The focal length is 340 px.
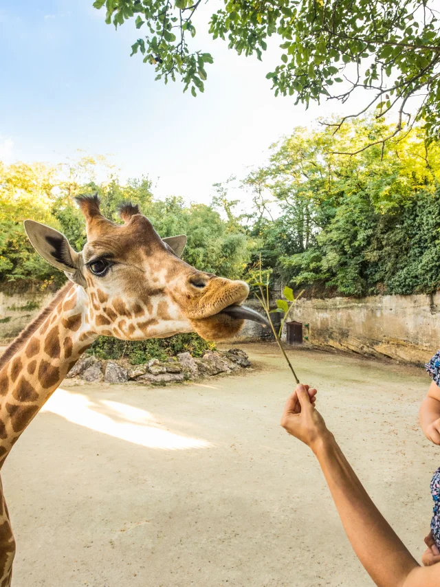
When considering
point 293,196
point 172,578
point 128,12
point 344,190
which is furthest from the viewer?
point 293,196

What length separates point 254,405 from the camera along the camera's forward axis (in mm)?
7391

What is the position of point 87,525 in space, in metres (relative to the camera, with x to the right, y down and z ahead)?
(-1.23, 2.15, 3.18)

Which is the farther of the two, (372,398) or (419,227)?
(419,227)

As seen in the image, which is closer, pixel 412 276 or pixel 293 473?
pixel 293 473

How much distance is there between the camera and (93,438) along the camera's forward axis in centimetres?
533

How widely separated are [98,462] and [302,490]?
102 inches

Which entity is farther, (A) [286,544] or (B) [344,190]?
(B) [344,190]

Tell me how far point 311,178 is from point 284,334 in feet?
27.8

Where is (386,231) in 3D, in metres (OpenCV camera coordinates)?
(6.53, -2.45, 13.49)

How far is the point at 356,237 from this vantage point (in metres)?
14.8

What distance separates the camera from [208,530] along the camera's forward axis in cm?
316

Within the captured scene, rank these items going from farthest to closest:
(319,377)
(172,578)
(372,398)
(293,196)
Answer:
(293,196) > (319,377) > (372,398) > (172,578)

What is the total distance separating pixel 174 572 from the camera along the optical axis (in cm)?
265

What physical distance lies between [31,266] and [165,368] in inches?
335

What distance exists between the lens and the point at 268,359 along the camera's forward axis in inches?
527

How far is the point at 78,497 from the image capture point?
3.65 metres

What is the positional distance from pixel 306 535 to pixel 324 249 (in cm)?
1426

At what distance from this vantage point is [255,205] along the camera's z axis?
21047mm

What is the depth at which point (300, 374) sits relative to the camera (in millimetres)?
10578

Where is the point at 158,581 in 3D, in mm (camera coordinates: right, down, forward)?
(-458, 2147, 2553)

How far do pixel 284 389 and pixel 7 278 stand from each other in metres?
13.2

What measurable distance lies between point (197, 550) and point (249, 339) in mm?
16546
